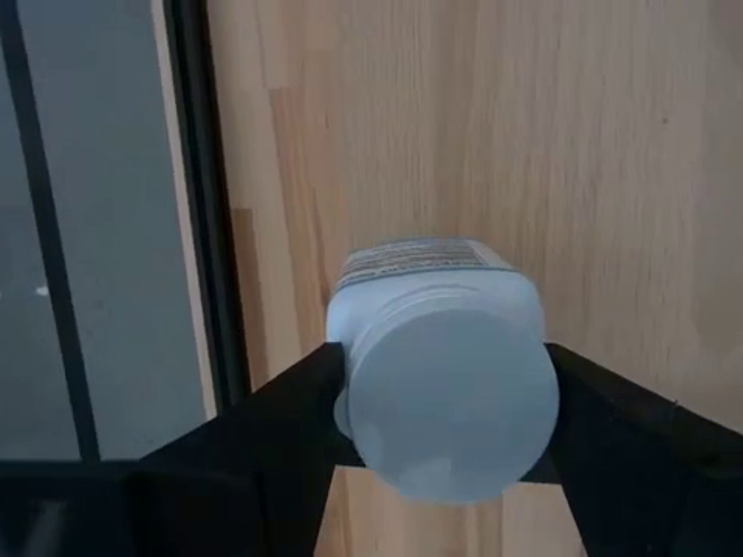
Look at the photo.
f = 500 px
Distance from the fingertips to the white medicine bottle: 2.0 cm.
